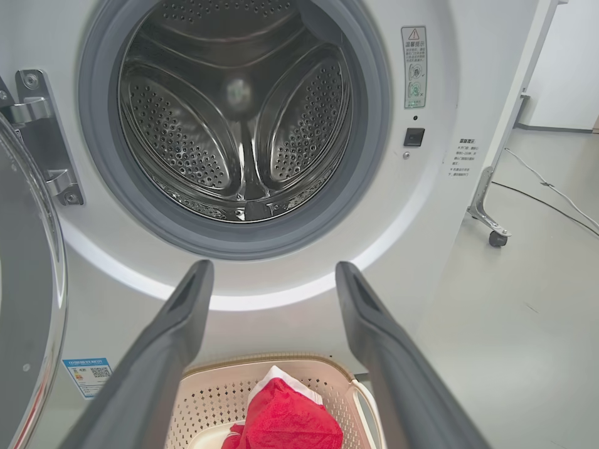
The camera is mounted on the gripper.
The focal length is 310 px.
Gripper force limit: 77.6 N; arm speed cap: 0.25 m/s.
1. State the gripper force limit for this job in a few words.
77.6 N
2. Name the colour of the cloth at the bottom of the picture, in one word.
Red
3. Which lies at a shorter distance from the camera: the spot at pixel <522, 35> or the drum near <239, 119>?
spot at pixel <522, 35>
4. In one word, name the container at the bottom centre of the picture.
Basket
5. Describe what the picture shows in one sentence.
A gripper is in front of an open, empty front-loading washing machine, with a basket holding red and white fabric below it.
